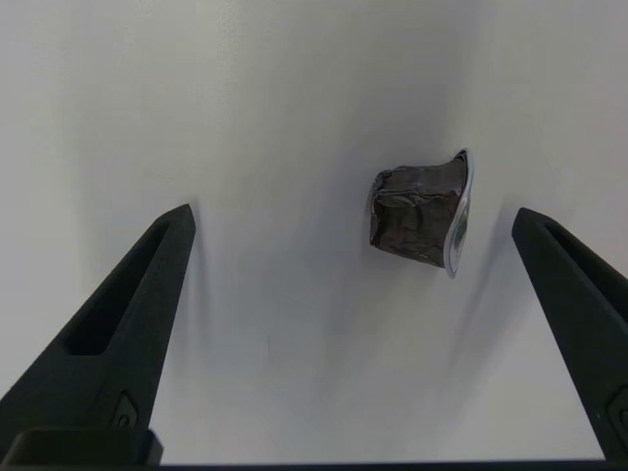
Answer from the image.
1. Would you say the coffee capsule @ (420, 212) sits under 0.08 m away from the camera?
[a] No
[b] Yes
a
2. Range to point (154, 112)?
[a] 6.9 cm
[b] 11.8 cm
b
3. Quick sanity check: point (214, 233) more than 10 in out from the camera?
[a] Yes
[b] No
b
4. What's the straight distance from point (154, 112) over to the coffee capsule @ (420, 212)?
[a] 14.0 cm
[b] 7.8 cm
b
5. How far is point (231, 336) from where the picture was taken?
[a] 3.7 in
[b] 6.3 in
b
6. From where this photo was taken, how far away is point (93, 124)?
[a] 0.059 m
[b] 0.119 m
b
